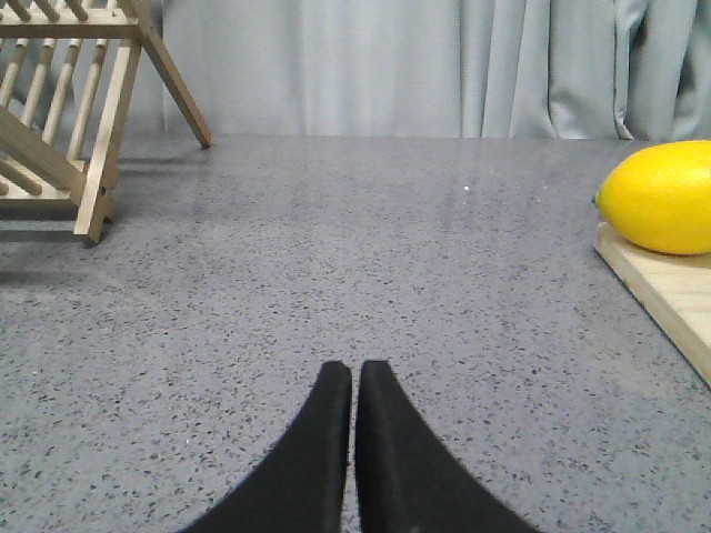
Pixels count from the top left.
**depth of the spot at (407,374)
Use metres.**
0.258 m

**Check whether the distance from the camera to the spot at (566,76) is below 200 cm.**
yes

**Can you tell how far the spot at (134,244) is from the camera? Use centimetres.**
39.2 cm

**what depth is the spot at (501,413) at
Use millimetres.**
234 mm

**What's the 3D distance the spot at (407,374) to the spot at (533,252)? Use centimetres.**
16.7 cm

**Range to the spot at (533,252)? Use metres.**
0.380 m

